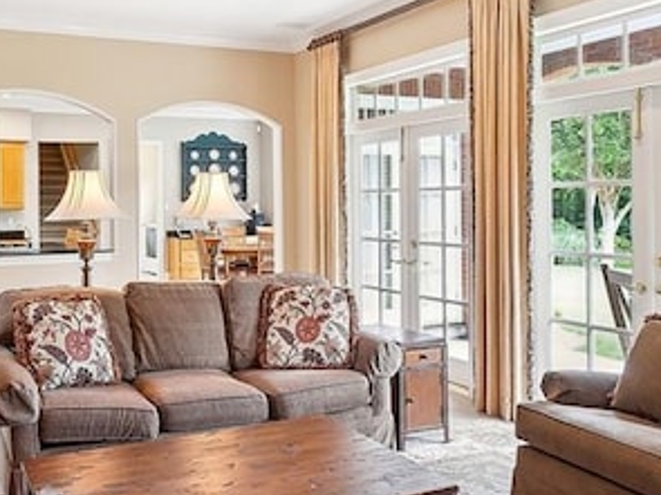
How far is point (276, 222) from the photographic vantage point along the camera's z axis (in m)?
6.77

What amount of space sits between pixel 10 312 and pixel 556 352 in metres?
3.17

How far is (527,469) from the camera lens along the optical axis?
318cm

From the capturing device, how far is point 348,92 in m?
6.09

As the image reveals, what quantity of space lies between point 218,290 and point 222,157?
704 centimetres

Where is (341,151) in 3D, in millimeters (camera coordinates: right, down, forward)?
(71, -816, 6113)

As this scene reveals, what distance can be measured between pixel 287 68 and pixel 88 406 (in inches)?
177

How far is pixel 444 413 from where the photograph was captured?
4.29 meters

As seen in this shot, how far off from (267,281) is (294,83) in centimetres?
314

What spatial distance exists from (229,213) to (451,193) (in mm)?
1647

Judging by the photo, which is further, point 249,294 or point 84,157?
point 84,157

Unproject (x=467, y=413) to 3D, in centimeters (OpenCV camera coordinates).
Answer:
(82, 103, 482)

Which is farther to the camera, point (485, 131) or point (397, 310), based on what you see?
point (397, 310)

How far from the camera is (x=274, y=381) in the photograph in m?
3.62

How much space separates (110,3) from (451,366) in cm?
366

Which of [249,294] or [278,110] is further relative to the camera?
[278,110]

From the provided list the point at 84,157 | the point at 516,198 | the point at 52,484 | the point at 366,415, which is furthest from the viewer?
the point at 84,157

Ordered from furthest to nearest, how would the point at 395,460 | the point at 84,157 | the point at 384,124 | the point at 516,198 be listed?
the point at 84,157 → the point at 384,124 → the point at 516,198 → the point at 395,460

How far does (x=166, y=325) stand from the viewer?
3833 mm

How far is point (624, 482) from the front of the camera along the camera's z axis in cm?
273

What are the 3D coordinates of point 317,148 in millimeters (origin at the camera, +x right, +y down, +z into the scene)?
(-138, -868, 6326)

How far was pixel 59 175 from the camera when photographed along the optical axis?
9.46 metres

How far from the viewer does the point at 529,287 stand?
4552 mm
